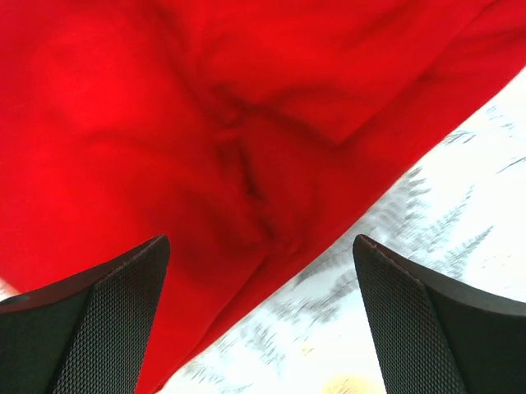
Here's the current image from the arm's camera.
The red cloth @ <236, 127> lies at roughly 6 inches from the camera.
To grasp the red cloth @ <236, 127>, the jaws have to slide left.
